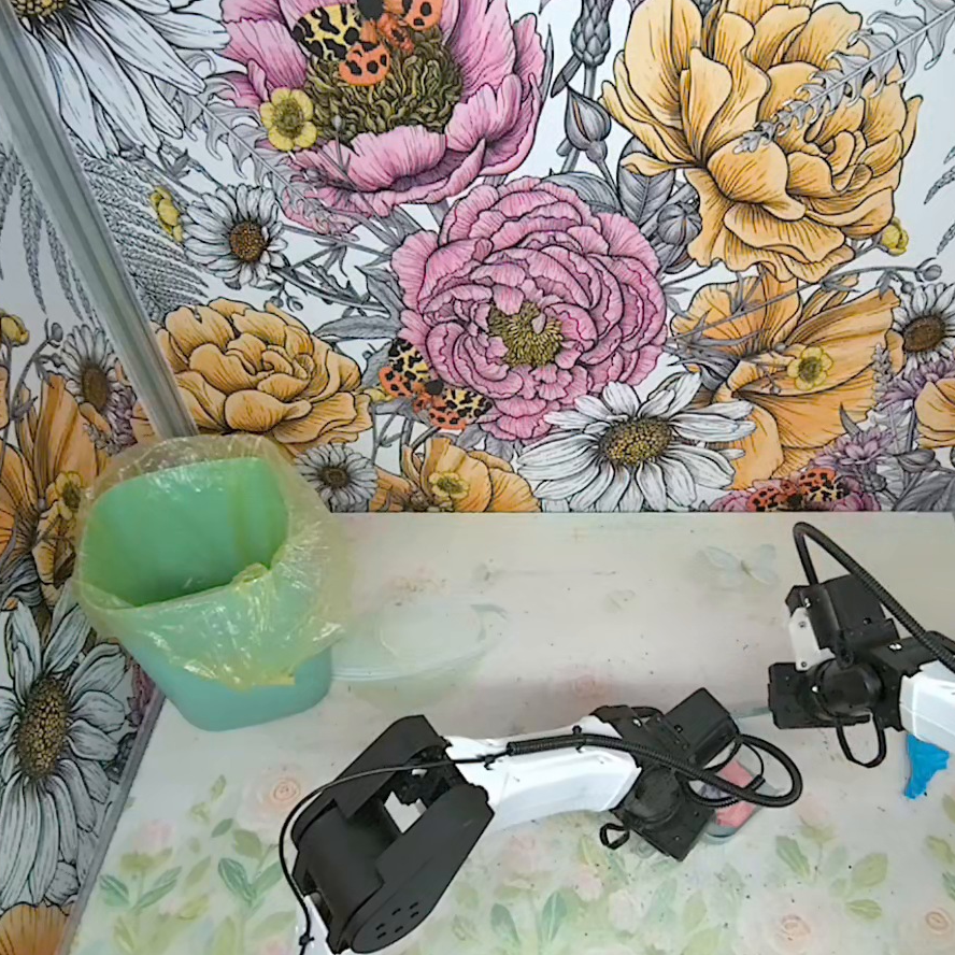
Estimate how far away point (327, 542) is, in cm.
84.7
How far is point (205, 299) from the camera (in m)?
0.987
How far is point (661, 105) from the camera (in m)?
0.841
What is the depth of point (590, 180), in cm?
89.4
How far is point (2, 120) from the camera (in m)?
0.791
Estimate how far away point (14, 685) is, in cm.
81.2
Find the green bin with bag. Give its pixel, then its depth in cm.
(219, 561), 100.0 cm
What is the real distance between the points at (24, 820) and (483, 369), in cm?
72.1
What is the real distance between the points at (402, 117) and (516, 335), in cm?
26.9
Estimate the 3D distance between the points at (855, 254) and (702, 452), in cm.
32.4
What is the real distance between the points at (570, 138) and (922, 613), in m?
0.613
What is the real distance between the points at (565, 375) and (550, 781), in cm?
65.2
